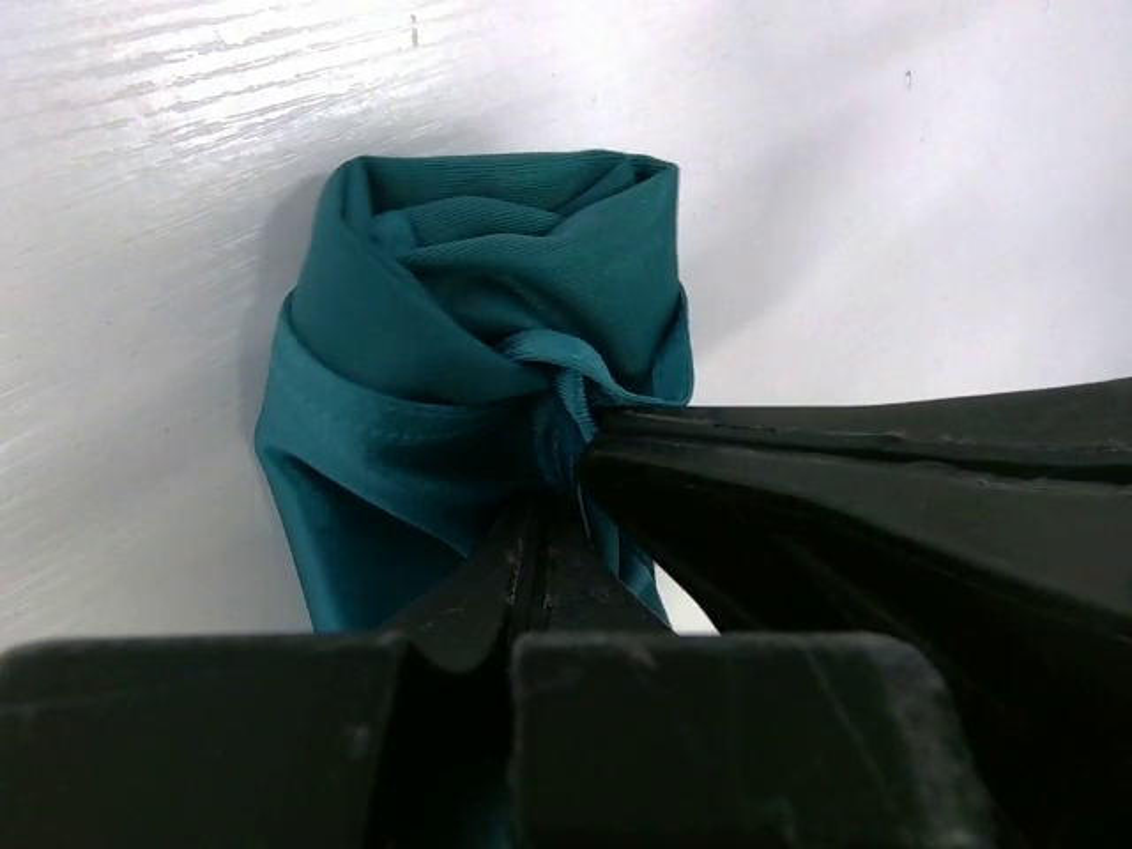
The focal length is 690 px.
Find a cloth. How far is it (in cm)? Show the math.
Pixel: (481, 299)
Opposite edges: (266, 397), (690, 384)
Size in pixels = √((690 − 266)² + (397 − 384)²) = 424 px
Actual size ≈ 7.8 cm
Distance = focal length × actual size / size in pixels = 690 × 7.8 / 424 = 12.7 cm
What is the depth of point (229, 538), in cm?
13.0
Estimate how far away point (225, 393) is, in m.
0.123
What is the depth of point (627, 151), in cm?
16.1
